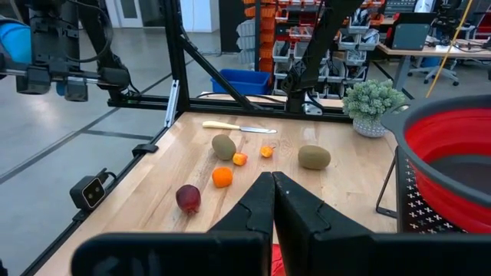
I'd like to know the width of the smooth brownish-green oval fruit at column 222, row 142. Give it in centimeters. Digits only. 4.8
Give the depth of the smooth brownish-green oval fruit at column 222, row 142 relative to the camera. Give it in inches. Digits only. 22.8
